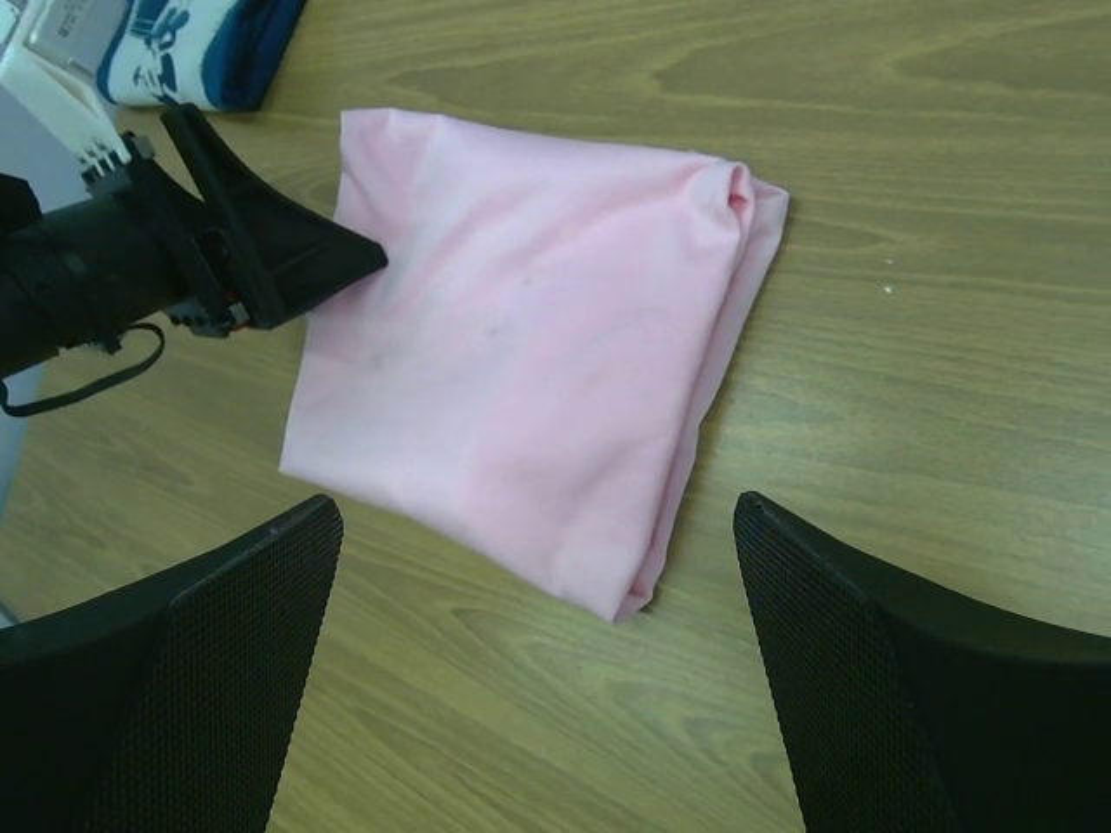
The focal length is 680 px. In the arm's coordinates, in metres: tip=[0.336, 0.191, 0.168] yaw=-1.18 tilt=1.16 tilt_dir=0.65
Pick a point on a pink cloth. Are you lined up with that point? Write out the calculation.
Pink cloth: pixel (511, 389)
Spot straight below the gripper: (735, 536)
Gap right in the image ≈ -0.095 m
Gap up in the image ≈ 0.071 m
Image right, in the arm's axes = (cos(yaw), sin(yaw)) = (cos(-1.18), sin(-1.18)) = (0.381, -0.925)
Image up, in the arm's axes = (-sin(yaw), cos(yaw)) = (0.925, 0.381)
Move = gap right · image right + gap up · image up = -0.095 · (0.381, -0.925) + 0.071 · (0.925, 0.381) = (0.029, 0.115) m
Target = tip + move = (0.336, 0.191) + (0.029, 0.115) = (0.365, 0.306) m
Distance to move = √(0.029² + 0.115²) = 0.119 m
Lined up (within 0.02 m)? 0.119 ≥ 0.02, so no
